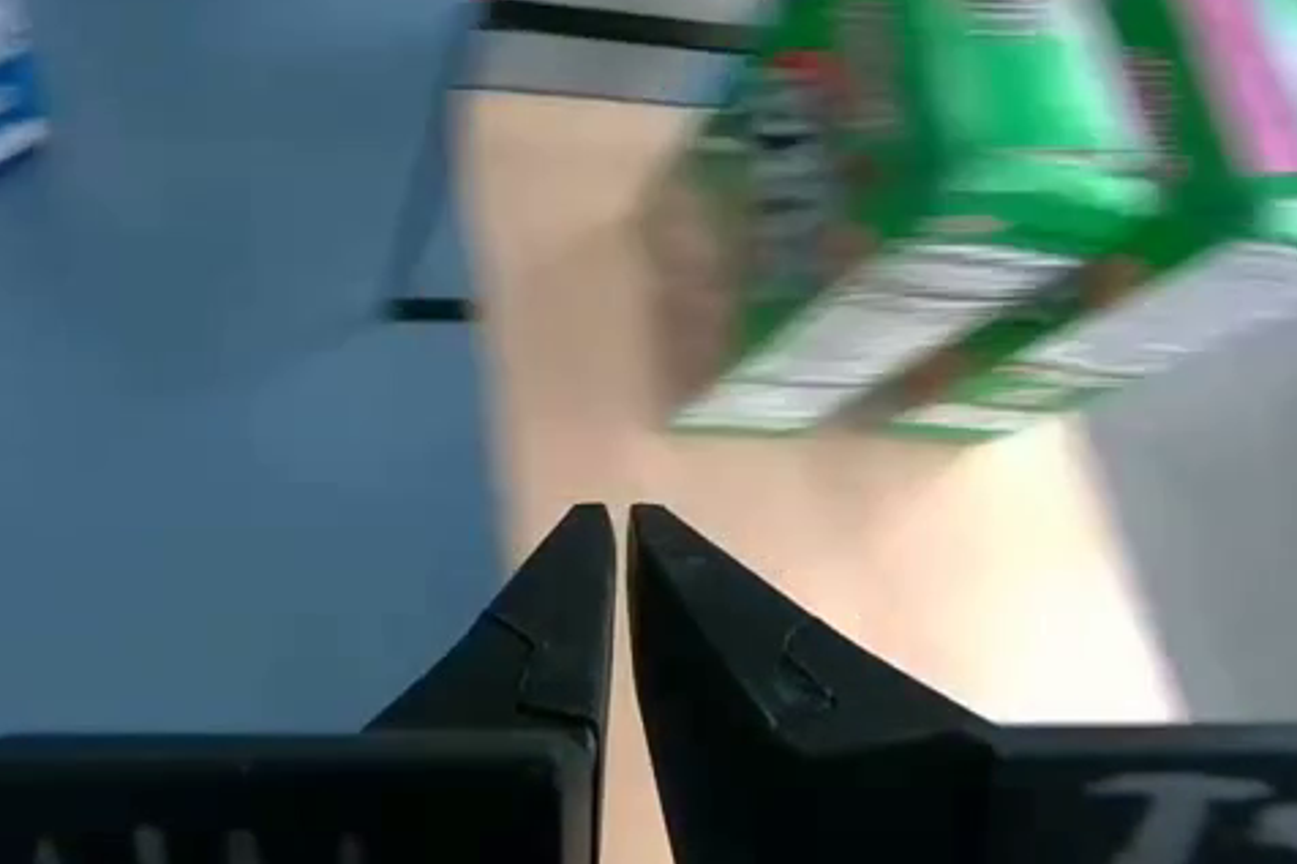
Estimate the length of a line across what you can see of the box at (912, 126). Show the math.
Real size ≈ 12.3 cm
Edge pixels: (655, 279), (1100, 15)
Size in the image = √((1100 − 655)² + (279 − 15)²) = 517 px
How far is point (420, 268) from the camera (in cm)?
40.7
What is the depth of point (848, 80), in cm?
17.8
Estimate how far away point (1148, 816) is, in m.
0.035
